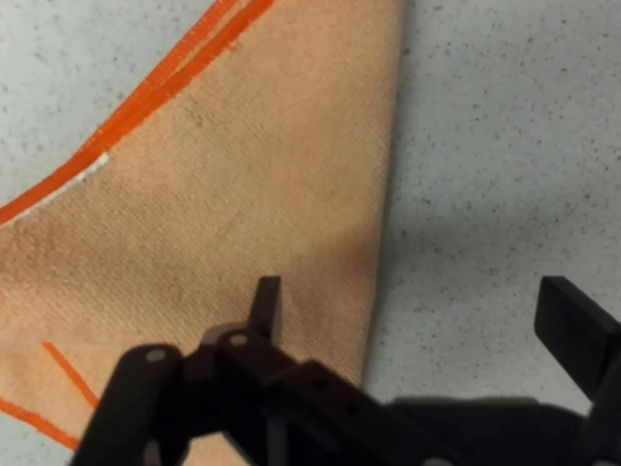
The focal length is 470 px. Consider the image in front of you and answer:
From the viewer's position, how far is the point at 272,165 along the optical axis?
0.637 ft

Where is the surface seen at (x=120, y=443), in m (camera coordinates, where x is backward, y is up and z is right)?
(-0.084, -0.037, -0.033)

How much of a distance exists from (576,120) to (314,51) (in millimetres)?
118

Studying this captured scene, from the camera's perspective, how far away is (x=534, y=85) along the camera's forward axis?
0.650ft

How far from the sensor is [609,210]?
223 millimetres

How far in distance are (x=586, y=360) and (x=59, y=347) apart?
20.3cm

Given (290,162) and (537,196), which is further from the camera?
(537,196)

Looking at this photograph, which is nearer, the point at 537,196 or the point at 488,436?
the point at 488,436

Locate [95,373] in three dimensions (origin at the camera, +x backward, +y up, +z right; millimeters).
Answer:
(-216, -64, -98)

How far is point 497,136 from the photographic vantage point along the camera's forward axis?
0.203 m

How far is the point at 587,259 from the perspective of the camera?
23.1cm

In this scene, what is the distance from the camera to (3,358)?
0.208m

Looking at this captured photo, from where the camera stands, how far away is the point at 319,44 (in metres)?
0.181

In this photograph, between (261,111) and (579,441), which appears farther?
(261,111)

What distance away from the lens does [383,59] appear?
7.32 inches

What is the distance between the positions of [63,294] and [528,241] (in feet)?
0.688

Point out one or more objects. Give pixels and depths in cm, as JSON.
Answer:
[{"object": "white speckled countertop", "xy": [480, 130], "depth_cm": 20.1}, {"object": "orange hem", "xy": [85, 153], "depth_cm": 18.5}, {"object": "peach cloth towel", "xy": [286, 161], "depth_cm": 19.4}]

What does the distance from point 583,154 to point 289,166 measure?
0.432 feet
